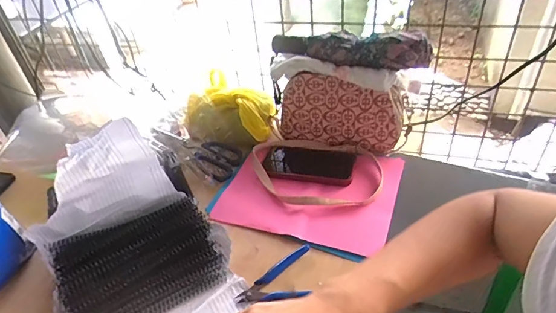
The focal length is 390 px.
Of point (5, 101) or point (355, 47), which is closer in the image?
point (355, 47)

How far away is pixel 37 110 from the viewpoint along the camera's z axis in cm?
99.6

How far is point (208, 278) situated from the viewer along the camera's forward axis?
22.62 inches

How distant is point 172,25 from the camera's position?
842mm

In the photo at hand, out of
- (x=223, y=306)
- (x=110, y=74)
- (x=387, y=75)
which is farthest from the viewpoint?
(x=110, y=74)

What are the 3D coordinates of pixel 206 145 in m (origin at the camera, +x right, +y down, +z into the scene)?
(-0.144, -0.023, 0.792)

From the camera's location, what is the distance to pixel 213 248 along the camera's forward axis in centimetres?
61.0

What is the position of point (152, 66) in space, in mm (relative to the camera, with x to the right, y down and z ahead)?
(-293, -210, 913)

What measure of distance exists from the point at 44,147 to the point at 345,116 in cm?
78.9

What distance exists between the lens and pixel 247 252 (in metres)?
0.607

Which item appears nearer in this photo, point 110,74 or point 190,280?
point 190,280

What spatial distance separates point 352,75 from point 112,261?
0.489 meters

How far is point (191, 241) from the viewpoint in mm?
590

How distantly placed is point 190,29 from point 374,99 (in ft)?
1.384

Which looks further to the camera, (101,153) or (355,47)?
(355,47)

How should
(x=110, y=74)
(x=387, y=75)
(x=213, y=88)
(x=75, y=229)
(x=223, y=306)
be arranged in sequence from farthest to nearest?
(x=110, y=74) → (x=213, y=88) → (x=387, y=75) → (x=75, y=229) → (x=223, y=306)

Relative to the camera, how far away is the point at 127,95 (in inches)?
37.92

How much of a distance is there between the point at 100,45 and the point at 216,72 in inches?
11.44

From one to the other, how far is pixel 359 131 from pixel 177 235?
384 mm

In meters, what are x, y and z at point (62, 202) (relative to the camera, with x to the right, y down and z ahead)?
(-0.302, 0.065, 0.548)

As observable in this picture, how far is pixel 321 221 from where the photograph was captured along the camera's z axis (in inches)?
25.15

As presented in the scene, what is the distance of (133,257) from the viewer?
22.81 inches

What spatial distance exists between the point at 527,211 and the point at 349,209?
303 mm
